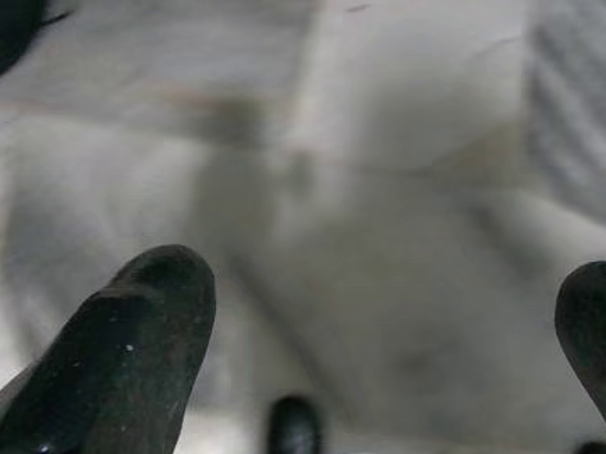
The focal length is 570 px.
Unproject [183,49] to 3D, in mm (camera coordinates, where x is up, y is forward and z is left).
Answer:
(238, 776, 159)

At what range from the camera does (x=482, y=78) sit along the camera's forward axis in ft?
2.477

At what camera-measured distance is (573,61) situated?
0.757m

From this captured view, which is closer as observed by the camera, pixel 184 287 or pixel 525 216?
pixel 184 287

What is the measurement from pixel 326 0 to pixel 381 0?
7.5 centimetres

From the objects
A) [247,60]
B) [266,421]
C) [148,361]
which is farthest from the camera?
[247,60]

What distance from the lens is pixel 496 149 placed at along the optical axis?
2.416 feet

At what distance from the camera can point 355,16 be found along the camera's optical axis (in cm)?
77.2

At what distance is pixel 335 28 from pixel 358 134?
0.154m

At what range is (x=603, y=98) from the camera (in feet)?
2.441

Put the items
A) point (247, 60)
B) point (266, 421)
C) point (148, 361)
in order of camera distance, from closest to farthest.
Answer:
point (148, 361) < point (266, 421) < point (247, 60)

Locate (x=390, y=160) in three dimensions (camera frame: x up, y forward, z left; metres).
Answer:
(0.086, 0.735, -0.115)

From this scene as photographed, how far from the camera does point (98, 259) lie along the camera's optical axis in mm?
675

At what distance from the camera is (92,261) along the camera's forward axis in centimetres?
67.4

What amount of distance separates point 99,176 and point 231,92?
19.5cm

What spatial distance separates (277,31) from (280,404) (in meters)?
0.481

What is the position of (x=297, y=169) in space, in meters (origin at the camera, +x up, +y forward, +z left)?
(0.073, 0.719, 0.006)

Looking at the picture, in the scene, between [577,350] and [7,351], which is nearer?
[577,350]

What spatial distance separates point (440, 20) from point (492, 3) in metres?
0.080

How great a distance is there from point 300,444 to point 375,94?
1.457 ft

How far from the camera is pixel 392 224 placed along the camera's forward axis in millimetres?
722

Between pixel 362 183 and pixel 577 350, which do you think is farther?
pixel 362 183

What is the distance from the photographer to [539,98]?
0.746 meters
